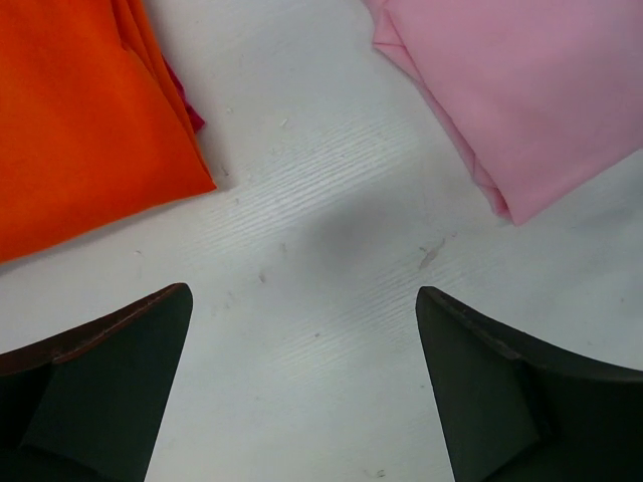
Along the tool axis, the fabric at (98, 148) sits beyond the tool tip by 0.116 meters.
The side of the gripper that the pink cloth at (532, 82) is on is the right.
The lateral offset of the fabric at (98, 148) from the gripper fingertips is 0.129 meters to the left.
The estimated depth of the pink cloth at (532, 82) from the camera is 0.262 meters.
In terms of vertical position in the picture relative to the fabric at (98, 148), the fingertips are further down.
